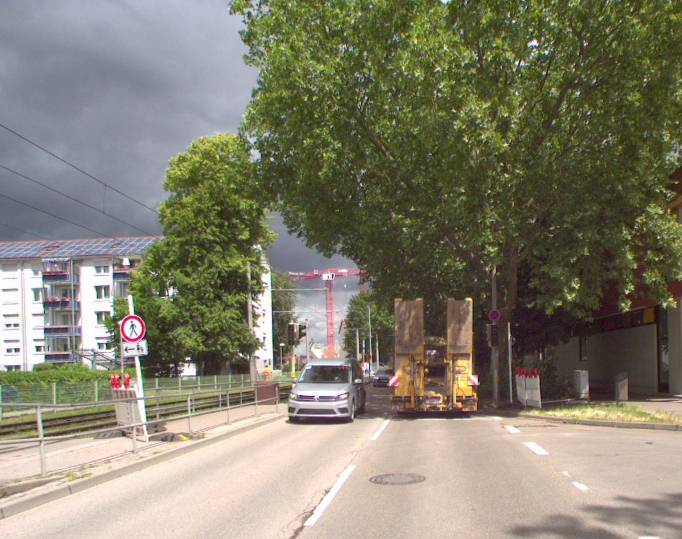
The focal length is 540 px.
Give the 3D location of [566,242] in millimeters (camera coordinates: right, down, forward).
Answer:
(6221, -736, 14333)

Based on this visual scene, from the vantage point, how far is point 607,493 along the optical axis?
5497 millimetres

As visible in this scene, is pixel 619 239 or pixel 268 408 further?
pixel 268 408

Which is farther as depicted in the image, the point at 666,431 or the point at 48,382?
the point at 48,382

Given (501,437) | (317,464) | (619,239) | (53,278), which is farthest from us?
(53,278)

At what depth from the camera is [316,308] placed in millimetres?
42220

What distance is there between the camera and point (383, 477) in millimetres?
6965

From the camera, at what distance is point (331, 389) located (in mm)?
14748

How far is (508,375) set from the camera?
19.9 m

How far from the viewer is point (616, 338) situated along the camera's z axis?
24853mm

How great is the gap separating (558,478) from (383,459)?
9.60 ft

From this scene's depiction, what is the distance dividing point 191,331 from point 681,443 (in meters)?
34.5

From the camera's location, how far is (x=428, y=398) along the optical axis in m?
14.8

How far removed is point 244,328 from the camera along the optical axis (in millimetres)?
41998

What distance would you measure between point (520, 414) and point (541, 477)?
29.1ft

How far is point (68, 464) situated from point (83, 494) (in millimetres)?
2043

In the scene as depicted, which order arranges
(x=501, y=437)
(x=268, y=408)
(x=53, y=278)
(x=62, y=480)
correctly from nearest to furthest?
(x=62, y=480) < (x=501, y=437) < (x=268, y=408) < (x=53, y=278)

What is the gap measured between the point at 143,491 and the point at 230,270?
117 feet

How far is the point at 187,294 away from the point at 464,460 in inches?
1333

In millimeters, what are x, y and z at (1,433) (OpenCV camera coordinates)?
(-8433, 4176, 14413)

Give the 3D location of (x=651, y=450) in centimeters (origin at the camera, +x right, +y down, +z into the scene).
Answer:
(526, 296, 807)

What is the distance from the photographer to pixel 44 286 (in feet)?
210

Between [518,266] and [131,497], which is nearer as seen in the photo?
[131,497]
